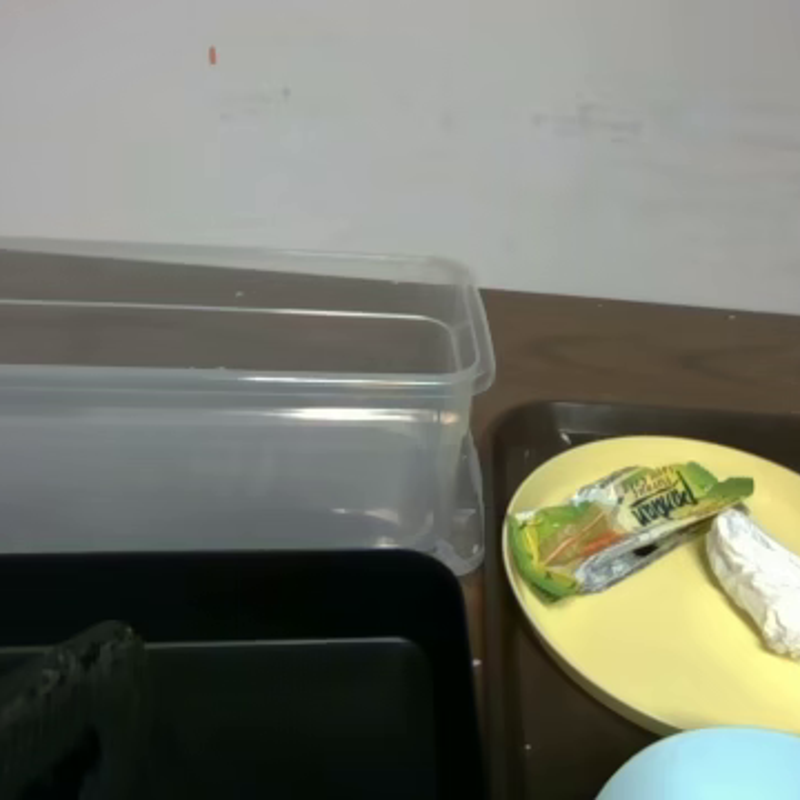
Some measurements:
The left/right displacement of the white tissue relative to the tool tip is 13 centimetres to the right.
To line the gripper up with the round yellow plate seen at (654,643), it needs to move 8 centimetres to the right.
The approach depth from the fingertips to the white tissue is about 16 centimetres.
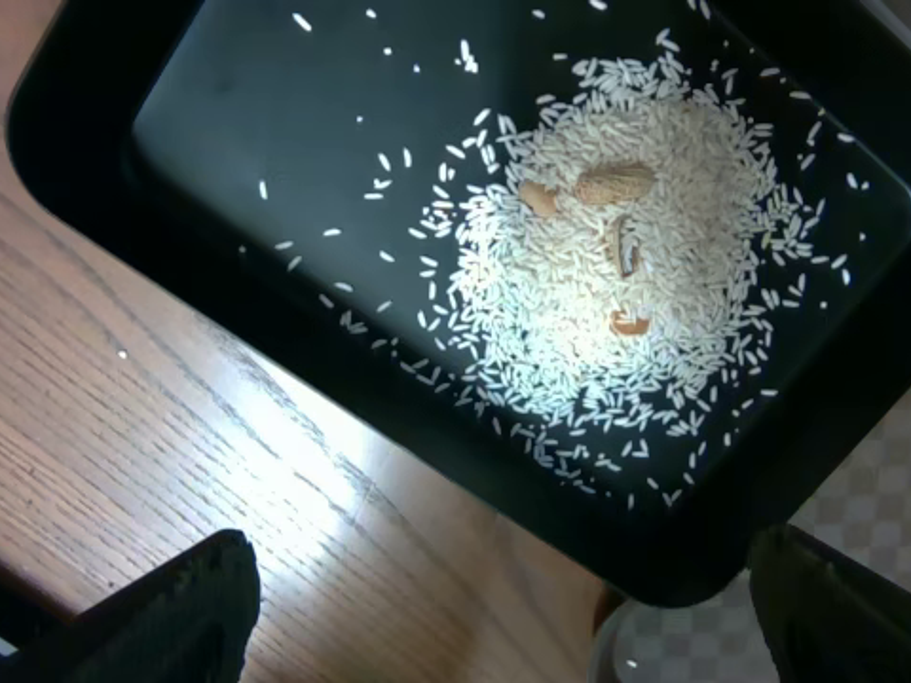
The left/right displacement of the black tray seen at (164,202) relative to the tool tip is 12 centimetres to the left.
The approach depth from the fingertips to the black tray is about 15 centimetres.
